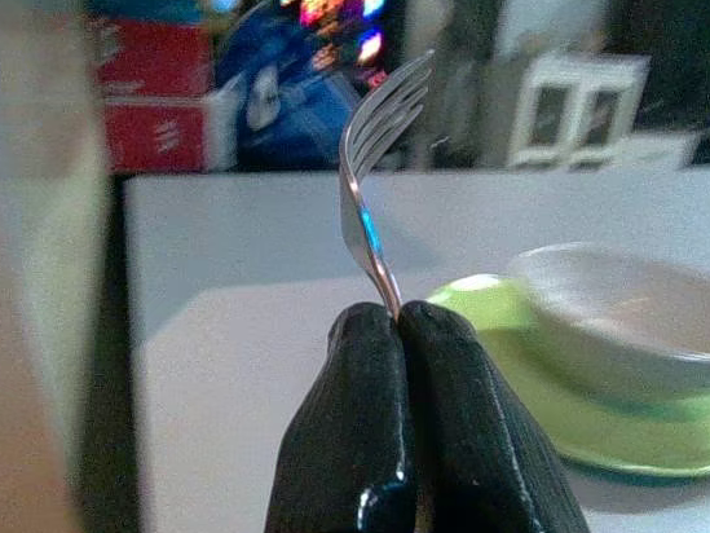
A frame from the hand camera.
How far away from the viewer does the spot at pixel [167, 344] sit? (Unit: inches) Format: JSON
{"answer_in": 14.6}

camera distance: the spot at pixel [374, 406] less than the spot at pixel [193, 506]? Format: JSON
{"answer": true}

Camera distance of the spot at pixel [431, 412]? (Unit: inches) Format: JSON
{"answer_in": 2.7}

